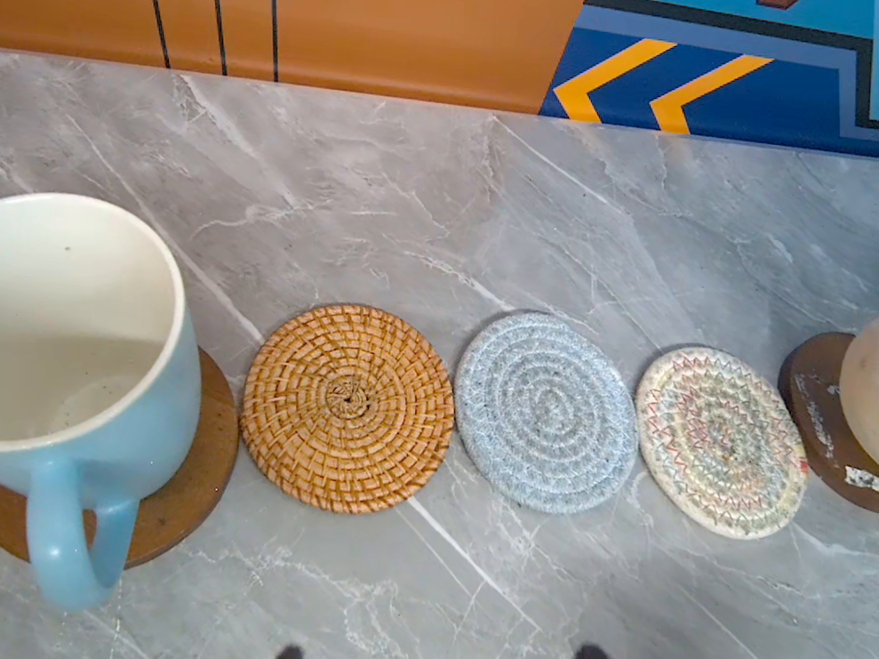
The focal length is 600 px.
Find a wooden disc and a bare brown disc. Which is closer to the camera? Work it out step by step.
Wooden disc: pixel (840, 461), depth: about 34.5 cm
Bare brown disc: pixel (348, 387), depth: about 30.8 cm
Comparison: 30.8 < 34.5
Answer: bare brown disc
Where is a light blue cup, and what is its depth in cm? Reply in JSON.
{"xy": [28, 317], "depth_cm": 22.5}
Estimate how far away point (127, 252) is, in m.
0.208
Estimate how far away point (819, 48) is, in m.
0.453
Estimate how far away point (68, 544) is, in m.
0.164
